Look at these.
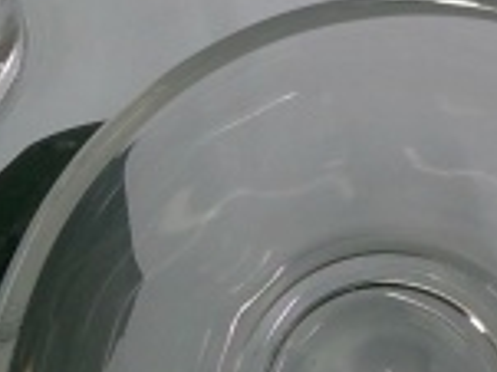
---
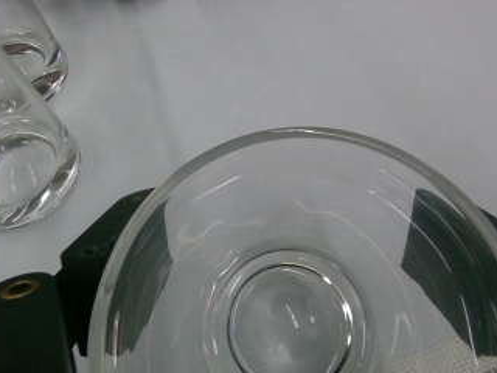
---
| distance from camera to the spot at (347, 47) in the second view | 0.205 metres. |
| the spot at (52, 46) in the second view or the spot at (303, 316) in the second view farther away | The spot at (52, 46) in the second view. |
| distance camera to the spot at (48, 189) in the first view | 0.083 metres. |
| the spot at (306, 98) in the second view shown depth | 0.190 metres. |
